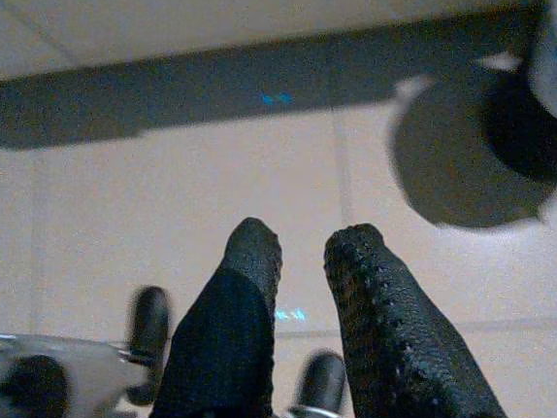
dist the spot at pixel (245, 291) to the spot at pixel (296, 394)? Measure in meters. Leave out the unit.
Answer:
0.594
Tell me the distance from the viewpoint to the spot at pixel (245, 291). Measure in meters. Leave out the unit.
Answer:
0.070
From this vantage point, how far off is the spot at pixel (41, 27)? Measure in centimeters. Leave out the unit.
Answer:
58.0
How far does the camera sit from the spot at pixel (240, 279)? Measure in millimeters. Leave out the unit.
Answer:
72
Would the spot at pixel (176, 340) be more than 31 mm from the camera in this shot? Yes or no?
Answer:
Yes
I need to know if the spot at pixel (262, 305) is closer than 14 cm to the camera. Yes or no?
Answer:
Yes
